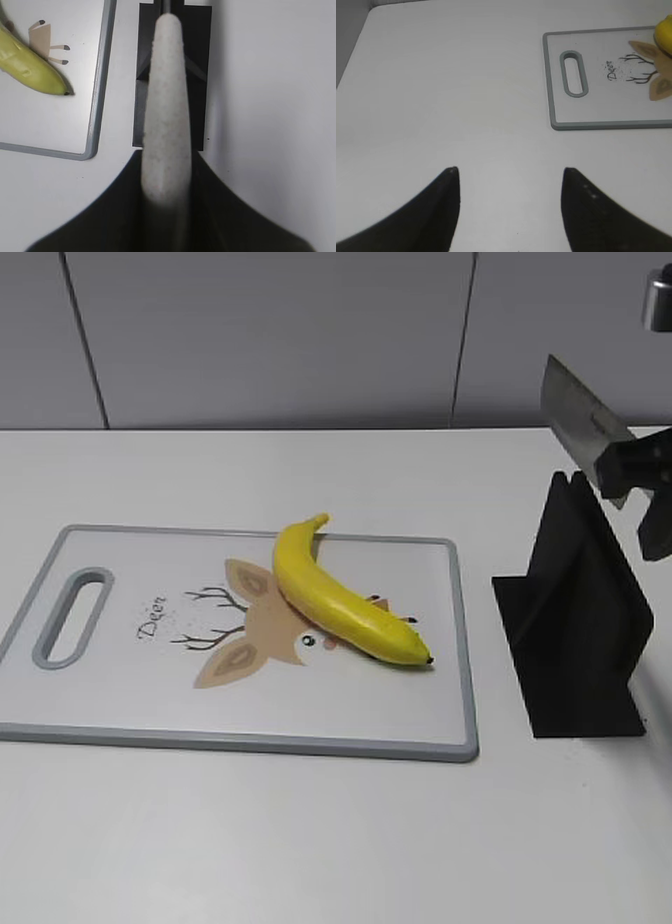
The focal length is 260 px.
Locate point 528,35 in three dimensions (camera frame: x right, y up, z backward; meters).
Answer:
(0.047, 0.169, -0.530)

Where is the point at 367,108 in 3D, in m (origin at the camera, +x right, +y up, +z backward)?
(-0.245, 0.017, -0.459)

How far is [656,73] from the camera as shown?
0.436 m

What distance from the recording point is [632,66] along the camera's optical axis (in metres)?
0.450

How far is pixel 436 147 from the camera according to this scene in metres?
0.402

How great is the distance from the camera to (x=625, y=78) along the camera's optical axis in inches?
17.19

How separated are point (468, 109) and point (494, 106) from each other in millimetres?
44

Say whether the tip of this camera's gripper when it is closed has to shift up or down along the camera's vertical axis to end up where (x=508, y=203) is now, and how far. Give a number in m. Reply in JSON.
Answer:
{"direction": "down", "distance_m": 0.082}

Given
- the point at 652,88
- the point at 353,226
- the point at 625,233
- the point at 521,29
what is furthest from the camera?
the point at 521,29

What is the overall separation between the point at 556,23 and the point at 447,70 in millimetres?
248

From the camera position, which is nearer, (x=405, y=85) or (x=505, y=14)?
(x=405, y=85)

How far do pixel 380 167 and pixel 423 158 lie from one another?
6.6cm

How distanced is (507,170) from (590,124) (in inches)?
5.63

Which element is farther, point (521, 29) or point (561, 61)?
point (521, 29)

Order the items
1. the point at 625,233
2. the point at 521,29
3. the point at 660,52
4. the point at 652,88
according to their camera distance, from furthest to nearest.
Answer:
1. the point at 521,29
2. the point at 660,52
3. the point at 652,88
4. the point at 625,233

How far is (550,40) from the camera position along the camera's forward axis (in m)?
0.505

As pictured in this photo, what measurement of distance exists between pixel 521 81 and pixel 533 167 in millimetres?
165

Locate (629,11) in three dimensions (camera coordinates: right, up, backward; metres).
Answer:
(0.258, 0.224, -0.543)

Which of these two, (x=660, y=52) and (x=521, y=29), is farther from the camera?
(x=521, y=29)

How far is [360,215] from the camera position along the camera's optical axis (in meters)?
0.353

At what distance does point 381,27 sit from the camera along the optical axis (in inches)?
23.22

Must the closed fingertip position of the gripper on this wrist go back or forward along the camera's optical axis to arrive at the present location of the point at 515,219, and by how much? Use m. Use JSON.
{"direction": "forward", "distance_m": 0.212}

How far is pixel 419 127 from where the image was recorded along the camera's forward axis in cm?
42.6

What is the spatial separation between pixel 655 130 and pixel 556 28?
0.908ft

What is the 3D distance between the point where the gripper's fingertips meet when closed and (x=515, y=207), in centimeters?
23.7

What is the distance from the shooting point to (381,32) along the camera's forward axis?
0.579 m

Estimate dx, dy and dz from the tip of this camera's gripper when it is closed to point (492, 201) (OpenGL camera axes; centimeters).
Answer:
(-2.0, -7.9, -22.8)
